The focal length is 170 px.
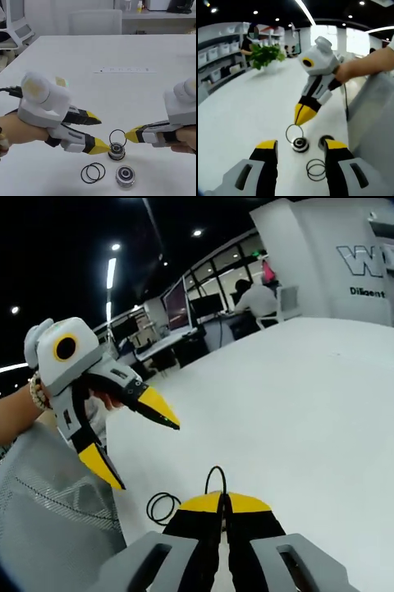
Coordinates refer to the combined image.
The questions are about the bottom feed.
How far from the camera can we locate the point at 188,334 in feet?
2.19

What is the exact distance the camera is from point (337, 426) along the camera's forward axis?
0.596 ft

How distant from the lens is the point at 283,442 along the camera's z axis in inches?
8.06

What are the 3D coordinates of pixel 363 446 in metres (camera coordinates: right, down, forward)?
(0.206, 0.063, 0.136)

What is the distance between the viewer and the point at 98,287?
2.67 metres

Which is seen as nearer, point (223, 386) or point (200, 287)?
point (223, 386)

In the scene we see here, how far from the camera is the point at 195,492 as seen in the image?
0.19m

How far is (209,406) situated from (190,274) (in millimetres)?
4589

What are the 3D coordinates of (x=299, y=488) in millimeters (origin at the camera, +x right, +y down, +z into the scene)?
(107, 101, 143)

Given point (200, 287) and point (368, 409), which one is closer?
point (368, 409)

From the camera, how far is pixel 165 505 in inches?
7.44

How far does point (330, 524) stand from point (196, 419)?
275 millimetres

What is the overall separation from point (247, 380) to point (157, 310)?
5.19 m

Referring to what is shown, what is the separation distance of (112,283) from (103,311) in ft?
4.66

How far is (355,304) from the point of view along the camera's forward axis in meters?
0.64

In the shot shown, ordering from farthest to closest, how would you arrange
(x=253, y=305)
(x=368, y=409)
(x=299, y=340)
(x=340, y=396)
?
(x=253, y=305) → (x=299, y=340) → (x=340, y=396) → (x=368, y=409)

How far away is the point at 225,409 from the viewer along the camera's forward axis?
318mm
